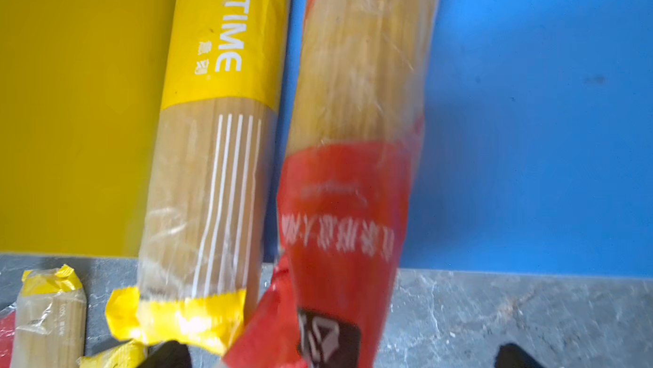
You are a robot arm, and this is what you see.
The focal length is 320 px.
Q1. To slide the blue board seen at (620, 109) toward the centre of the photo, which side of it should I push, right or left?
A1. right

Q2. To shove the yellow-ended pack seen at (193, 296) toward the middle of the image, which side of it do you press on, left or right?
A2. left

Q3. With sorted(objs, key=lambda o: o.x), would the yellow-ended pack appear after or before a detection at the image's centre column?
A3. before

